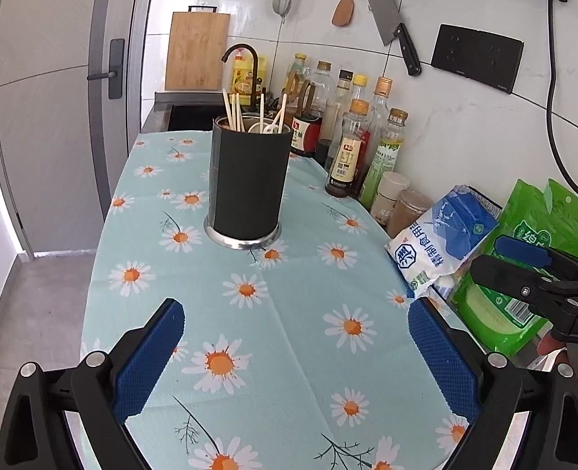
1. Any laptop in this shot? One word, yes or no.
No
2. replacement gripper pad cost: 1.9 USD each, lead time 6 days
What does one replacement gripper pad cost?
A replacement gripper pad costs 1.9 USD.
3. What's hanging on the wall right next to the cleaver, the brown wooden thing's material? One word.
Wood
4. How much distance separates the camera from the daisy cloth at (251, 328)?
approximately 28.9cm
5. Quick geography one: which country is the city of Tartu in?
Estonia
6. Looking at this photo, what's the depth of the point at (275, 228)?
approximately 42.9cm
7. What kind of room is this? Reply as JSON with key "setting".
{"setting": "kitchen"}
